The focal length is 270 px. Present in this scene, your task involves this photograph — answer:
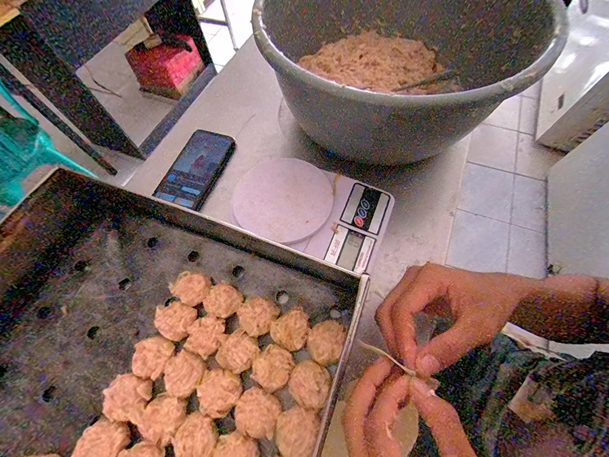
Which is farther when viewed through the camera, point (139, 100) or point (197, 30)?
point (139, 100)

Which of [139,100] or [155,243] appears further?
[139,100]

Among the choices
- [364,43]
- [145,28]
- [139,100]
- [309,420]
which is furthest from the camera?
[139,100]

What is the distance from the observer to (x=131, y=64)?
1566 millimetres

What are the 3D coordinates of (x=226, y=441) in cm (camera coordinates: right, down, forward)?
(-7.5, 20.4, 26.0)

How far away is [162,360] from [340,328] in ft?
0.645

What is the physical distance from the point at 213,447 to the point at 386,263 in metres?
0.277

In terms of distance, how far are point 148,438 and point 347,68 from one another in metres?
0.545

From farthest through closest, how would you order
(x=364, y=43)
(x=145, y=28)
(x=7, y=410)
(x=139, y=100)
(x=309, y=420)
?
1. (x=139, y=100)
2. (x=145, y=28)
3. (x=364, y=43)
4. (x=7, y=410)
5. (x=309, y=420)

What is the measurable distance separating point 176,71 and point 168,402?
1.838m

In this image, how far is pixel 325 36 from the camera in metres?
0.507

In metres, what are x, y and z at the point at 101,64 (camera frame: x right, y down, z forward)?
(-1.130, -0.911, 1.511)

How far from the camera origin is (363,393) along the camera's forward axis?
0.210m

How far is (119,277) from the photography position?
360 mm

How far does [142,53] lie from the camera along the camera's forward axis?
1.536 m

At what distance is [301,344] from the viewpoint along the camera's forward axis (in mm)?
293

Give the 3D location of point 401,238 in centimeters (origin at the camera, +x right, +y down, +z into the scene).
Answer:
(13.5, 1.4, 37.9)

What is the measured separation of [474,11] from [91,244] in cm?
66.2

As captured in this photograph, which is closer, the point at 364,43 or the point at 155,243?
the point at 155,243

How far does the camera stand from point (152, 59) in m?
1.565

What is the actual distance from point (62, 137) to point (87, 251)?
122.2cm

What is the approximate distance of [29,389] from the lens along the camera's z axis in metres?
0.301

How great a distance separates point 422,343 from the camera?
217 millimetres
